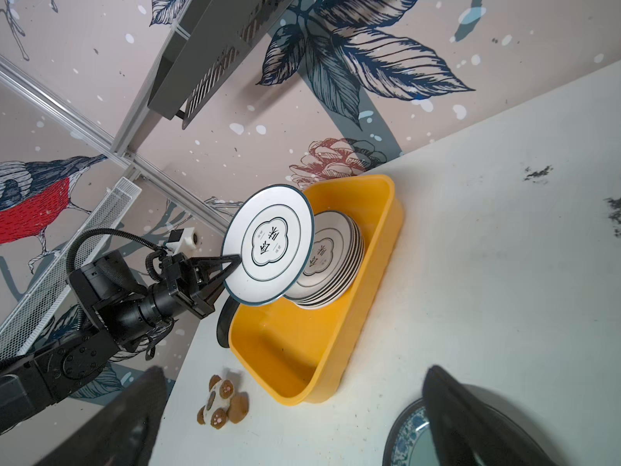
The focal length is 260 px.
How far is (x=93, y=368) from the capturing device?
329 mm

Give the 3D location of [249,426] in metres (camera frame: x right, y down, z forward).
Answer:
(-0.105, 0.305, 0.439)

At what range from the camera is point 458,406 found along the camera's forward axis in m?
0.078

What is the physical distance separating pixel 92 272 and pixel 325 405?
1.201ft

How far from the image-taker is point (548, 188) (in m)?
0.335

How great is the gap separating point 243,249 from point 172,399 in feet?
1.562

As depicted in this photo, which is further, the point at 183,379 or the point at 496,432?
the point at 183,379

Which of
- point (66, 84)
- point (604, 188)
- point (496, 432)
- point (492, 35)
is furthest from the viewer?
point (66, 84)

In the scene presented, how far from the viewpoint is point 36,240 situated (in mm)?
567

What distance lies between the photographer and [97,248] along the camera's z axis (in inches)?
23.81

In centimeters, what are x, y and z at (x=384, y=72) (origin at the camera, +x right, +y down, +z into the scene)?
(12.3, -25.6, 45.0)

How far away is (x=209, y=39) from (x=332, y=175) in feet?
1.308

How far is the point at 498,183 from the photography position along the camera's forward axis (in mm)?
379

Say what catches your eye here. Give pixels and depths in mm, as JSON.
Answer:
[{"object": "bin", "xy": [307, 363], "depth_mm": 426}]

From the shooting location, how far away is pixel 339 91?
488 millimetres

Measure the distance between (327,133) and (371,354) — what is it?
40.8 centimetres

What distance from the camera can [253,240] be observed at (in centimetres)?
41.2

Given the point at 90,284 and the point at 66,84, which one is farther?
the point at 66,84
